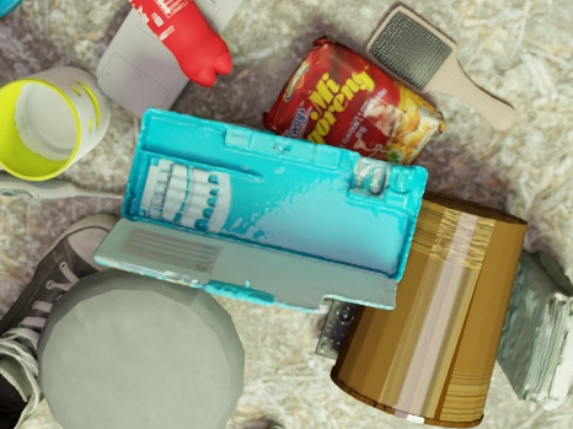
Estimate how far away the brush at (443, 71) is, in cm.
92.0
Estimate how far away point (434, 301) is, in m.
0.867
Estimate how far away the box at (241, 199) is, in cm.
87.2
